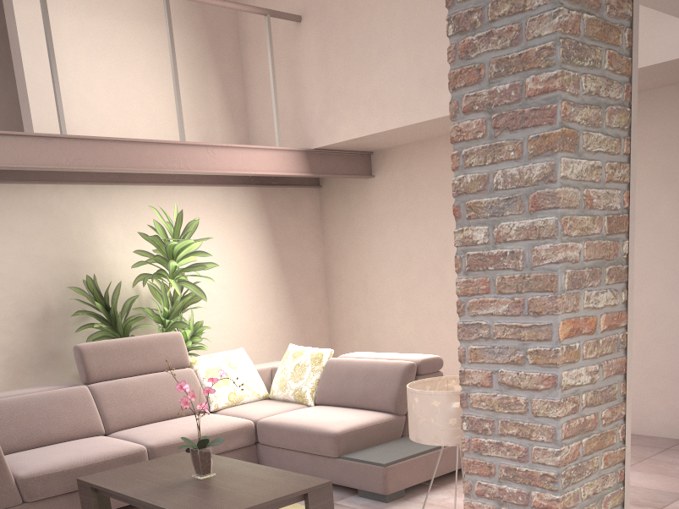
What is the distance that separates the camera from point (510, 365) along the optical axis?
248cm

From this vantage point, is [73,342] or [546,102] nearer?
[546,102]

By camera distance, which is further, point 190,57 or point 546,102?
point 190,57

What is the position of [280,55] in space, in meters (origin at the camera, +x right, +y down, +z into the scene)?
(-0.48, -1.55, 6.87)

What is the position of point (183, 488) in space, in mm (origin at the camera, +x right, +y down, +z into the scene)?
(-735, 1069, 3460)

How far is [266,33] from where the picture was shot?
6.44 m

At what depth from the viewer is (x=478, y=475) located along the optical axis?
257 cm

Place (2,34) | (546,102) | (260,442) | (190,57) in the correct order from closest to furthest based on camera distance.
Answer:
1. (546,102)
2. (260,442)
3. (190,57)
4. (2,34)

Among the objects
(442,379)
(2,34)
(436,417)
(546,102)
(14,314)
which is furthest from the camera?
(2,34)

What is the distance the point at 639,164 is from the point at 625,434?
10.2 feet

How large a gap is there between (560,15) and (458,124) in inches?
16.5

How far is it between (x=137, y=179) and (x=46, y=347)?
4.93 feet

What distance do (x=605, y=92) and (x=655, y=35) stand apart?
7.65 ft

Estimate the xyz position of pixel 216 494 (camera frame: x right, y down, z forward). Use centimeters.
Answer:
(-56, 105, 332)

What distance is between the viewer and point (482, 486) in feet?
8.37

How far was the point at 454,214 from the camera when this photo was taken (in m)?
2.62

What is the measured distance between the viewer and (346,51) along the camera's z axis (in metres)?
6.31

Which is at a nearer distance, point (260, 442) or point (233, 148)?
point (260, 442)

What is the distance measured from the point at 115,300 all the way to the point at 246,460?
169 centimetres

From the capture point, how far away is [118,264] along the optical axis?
6.16 m

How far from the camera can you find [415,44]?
19.0 ft

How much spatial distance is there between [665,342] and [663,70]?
5.44 feet

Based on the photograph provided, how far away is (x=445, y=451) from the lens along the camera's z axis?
14.5ft
